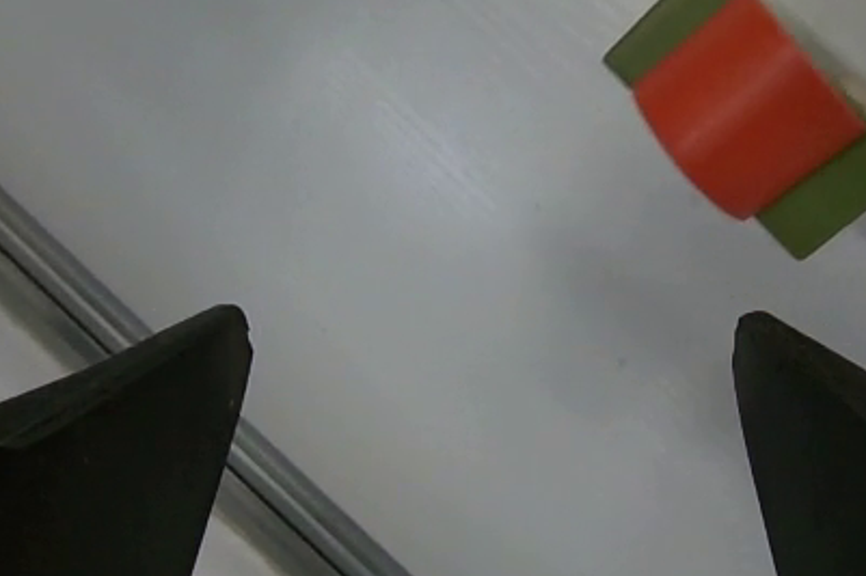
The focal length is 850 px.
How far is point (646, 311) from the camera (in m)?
0.283
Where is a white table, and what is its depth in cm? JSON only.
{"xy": [350, 31], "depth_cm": 29.0}
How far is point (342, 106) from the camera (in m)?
0.299
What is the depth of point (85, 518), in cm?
9.5
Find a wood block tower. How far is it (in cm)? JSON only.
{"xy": [752, 111], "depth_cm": 15.5}
